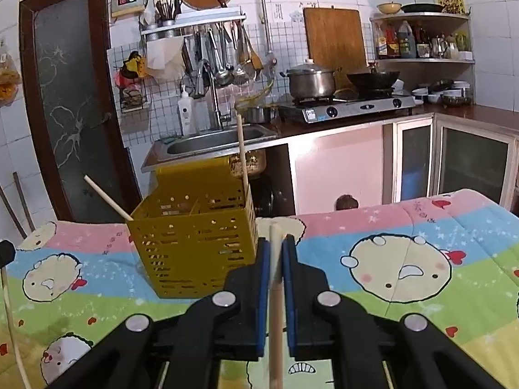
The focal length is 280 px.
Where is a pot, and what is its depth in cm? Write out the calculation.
Position in the image: (309, 80)
Endpoints: (290, 92), (334, 70)
Size in the image = sqrt((334 - 290)^2 + (92 - 70)^2) = 49 px
Real size: about 25.1 cm
Depth = focal length * real size / size in the image = 280 * 25.1 / 49 = 143.4 cm
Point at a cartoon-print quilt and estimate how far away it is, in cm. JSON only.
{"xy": [454, 259], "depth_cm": 32.0}
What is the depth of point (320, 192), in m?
1.377
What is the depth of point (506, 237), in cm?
31.2
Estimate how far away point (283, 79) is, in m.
1.641
